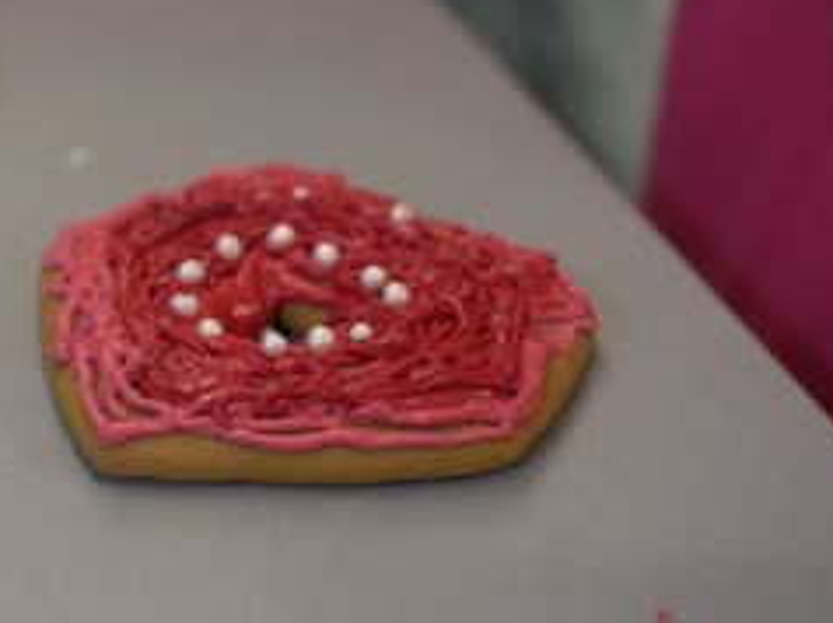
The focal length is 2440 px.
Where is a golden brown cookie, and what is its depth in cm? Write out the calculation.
Pixel: (306, 334)
Edge pixels: (47, 327), (586, 355)
Apparent size = √((586 − 47)² + (355 − 327)²) = 540 px
Actual size ≈ 9.2 cm
Distance = focal length × actual size ÷ apparent size = 2440 × 9.2 ÷ 540 = 41.6 cm
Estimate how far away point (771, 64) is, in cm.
50.5
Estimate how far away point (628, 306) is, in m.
0.44
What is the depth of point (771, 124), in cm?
50.6
